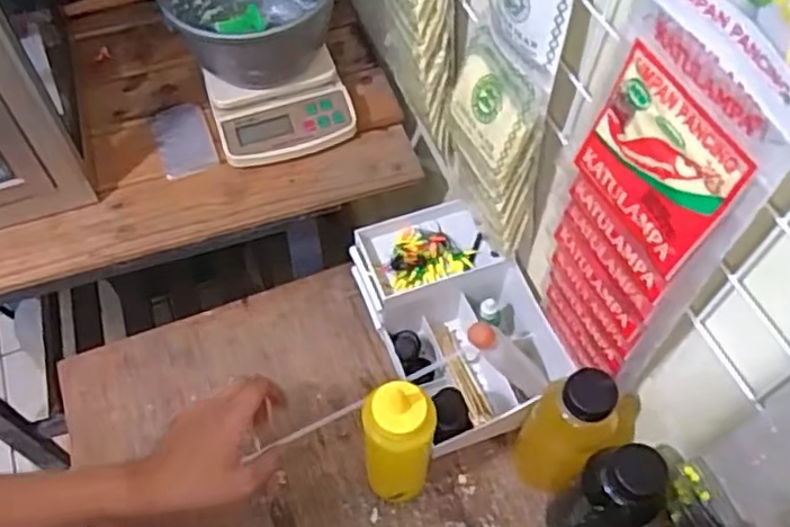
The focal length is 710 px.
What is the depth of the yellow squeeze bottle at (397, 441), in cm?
62.7
